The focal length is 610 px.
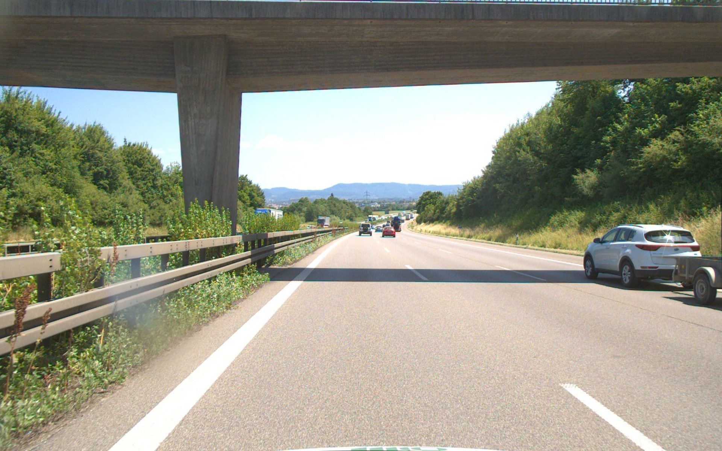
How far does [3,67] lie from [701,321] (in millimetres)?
17287

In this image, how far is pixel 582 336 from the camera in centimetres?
872

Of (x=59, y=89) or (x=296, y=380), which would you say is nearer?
(x=296, y=380)

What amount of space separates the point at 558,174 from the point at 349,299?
187 feet

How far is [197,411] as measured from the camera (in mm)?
4987

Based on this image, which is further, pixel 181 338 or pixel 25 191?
pixel 25 191

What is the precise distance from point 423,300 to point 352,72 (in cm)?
819

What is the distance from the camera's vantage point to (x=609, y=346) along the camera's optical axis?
804 centimetres

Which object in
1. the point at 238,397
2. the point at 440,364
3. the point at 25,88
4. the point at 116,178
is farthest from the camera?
the point at 116,178

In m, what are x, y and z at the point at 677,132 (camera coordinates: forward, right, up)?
(39.43, 20.14, 5.50)

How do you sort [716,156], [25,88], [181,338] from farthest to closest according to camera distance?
1. [716,156]
2. [25,88]
3. [181,338]

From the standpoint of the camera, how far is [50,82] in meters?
17.8

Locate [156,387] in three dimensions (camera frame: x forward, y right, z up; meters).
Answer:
(5.73, -1.98, -1.49)

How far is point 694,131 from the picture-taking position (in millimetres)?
35919

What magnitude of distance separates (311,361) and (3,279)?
321cm

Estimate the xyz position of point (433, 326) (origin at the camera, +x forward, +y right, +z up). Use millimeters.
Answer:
(9435, 1031, -1541)

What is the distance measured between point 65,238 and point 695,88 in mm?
44236

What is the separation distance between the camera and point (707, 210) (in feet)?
109

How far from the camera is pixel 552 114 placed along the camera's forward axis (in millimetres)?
68598

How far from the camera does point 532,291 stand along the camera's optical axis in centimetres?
1474

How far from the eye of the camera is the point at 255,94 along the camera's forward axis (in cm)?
1981

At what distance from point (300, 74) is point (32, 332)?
13.8 m

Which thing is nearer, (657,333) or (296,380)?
(296,380)
